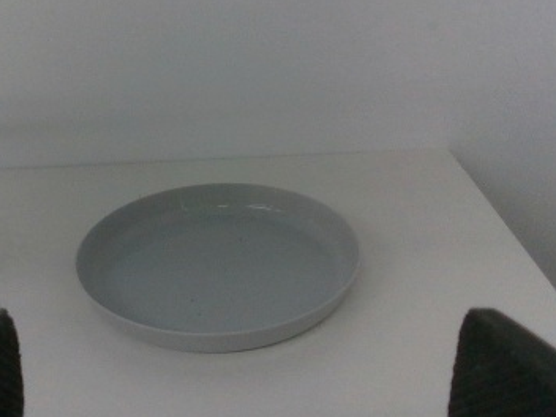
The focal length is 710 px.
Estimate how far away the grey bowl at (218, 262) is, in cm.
46.6
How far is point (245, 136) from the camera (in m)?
0.65
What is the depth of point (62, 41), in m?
0.61
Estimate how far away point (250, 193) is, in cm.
55.1
